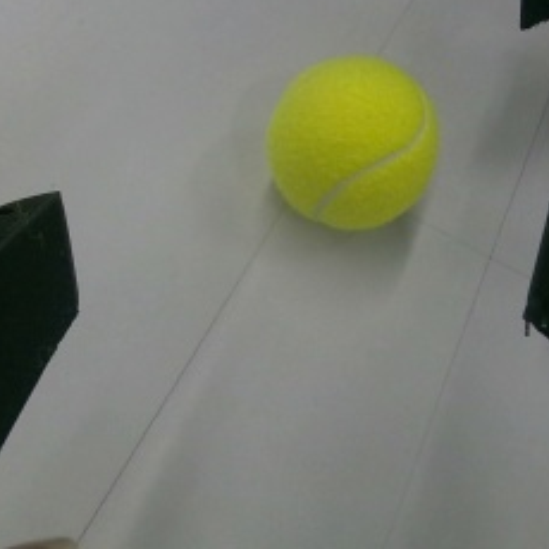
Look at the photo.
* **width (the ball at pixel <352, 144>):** 6.3 cm
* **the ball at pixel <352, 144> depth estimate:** 17.8 cm
